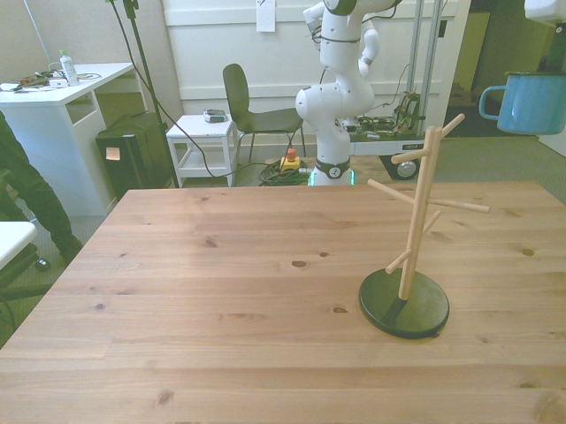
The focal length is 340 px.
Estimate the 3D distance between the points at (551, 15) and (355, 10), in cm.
48.0
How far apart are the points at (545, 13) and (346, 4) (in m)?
0.464
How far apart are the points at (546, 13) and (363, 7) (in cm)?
47.7
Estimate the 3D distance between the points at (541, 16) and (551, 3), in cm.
2.4
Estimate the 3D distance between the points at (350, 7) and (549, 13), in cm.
47.1
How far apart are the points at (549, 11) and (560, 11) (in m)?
0.015
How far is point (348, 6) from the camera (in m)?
0.787
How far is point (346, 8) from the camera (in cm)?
79.1
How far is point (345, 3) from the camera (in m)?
0.777
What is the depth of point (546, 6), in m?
0.412
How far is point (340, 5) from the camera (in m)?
0.784
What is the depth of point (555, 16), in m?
0.425
